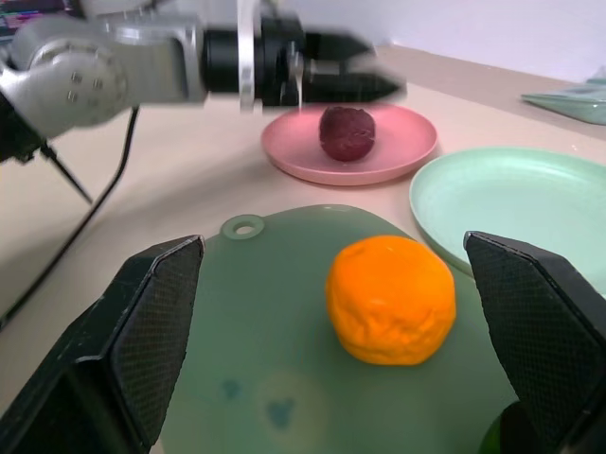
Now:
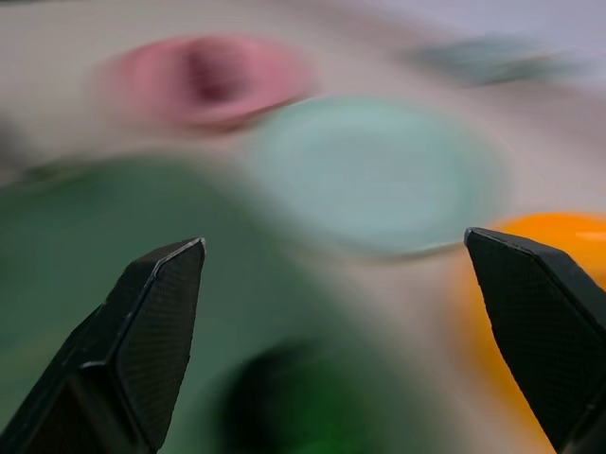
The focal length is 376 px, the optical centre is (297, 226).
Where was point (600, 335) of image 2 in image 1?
on the gripper
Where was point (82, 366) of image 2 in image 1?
on the gripper
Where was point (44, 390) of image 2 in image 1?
on the gripper
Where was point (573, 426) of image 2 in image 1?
on the gripper
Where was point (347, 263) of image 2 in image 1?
hidden
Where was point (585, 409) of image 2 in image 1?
on the gripper
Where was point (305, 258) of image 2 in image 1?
hidden
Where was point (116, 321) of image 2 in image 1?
on the gripper
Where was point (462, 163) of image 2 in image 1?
out of view
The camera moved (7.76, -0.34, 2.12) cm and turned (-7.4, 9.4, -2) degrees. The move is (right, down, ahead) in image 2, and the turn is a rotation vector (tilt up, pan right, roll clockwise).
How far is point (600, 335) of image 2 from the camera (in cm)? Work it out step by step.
Match in image 1: it moves with the camera, so can't triangulate
Depth by eye: about 5.8 cm
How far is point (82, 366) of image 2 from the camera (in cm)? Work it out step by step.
Match in image 1: it moves with the camera, so can't triangulate
Depth by eye: about 5.4 cm
